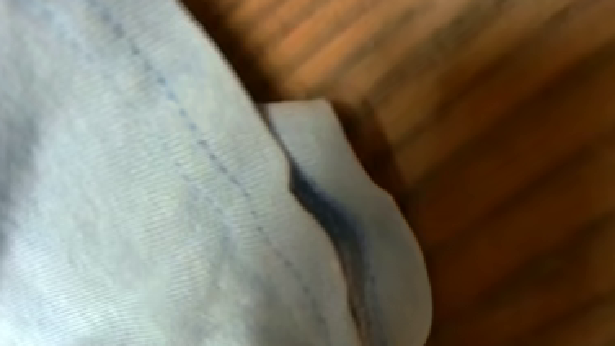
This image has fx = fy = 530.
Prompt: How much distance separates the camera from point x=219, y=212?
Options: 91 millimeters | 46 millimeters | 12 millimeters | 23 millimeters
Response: 91 millimeters

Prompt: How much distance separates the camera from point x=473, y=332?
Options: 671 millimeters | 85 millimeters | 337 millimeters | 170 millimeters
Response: 85 millimeters

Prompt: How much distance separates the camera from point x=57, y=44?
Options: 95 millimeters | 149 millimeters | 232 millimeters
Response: 95 millimeters

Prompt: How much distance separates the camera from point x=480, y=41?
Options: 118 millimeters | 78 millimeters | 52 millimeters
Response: 78 millimeters

